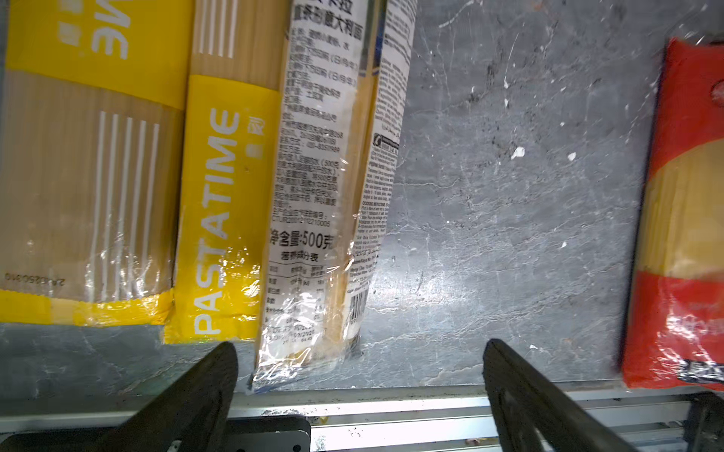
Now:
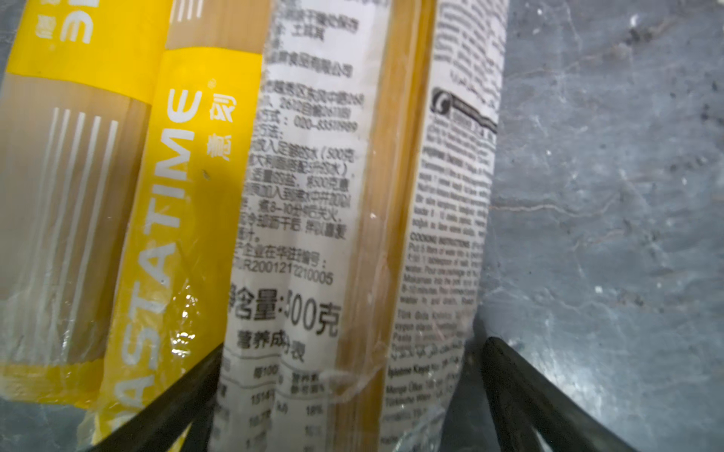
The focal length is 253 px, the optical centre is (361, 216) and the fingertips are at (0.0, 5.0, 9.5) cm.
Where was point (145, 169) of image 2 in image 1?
[193, 162]
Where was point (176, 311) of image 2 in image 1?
[232, 252]
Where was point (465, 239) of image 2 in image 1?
[383, 202]
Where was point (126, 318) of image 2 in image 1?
[196, 261]
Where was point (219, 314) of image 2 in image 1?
[259, 251]
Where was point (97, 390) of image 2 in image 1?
[167, 310]
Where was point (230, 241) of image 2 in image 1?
[266, 208]
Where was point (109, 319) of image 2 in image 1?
[174, 265]
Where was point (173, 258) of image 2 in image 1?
[228, 221]
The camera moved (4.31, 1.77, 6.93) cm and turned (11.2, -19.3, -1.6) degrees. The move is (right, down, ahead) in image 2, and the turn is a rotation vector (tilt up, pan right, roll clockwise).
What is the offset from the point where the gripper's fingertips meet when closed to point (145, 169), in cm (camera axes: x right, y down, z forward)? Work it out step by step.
In image 1: (193, 162)
Lens distortion: small
With the camera's turn undone = (193, 162) rotated by (-11.2, 19.3, 1.6) degrees = (299, 214)
Shift in x = 299 - 145 = 154 px
Pixels from centre = 299 - 361 = -62 px
Depth = (focal length × move right - pixels from centre × move ahead) / shift = (253 × 4.31 - (-62) × 6.93) / 154 = (1090.43 - (-429.66)) / 154 = 1520.09 / 154 = 9.9 cm
Right of the camera = (x - centre x) × depth / focal length = (145 - 361) × 9.9 / 253 = -8.5 cm
Down from the camera = (y - centre y) × depth / focal length = (169 - 216) × 9.9 / 253 = -1.8 cm
From the fingertips = (right, down, depth) - fingertips = (-8.5, -1.8, 9.9) - (0.0, 5.0, 9.5) = (-8.5, -6.8, 0.4) cm
Is that point where the fingertips would close? no
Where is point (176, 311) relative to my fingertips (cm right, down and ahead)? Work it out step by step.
In image 1: (232, 252)
Lens distortion: small
With the camera's turn undone = (232, 252) rotated by (-11.2, 19.3, 1.6) degrees = (322, 296)
Shift in x = 322 - 176 = 146 px
Pixels from centre = 322 - 361 = -39 px
Depth = (focal length × move right - pixels from centre × move ahead) / shift = (253 × 4.31 - (-39) × 6.93) / 146 = (1090.43 - (-270.27)) / 146 = 1360.7 / 146 = 9.3 cm
Right of the camera ≈ -6.8 cm
Down from the camera ≈ 3.3 cm
From the fingertips = (right, down, depth) - fingertips = (-6.8, 3.3, 9.3) - (0.0, 5.0, 9.5) = (-6.8, -1.7, -0.2) cm
Is that point where the fingertips would close? no
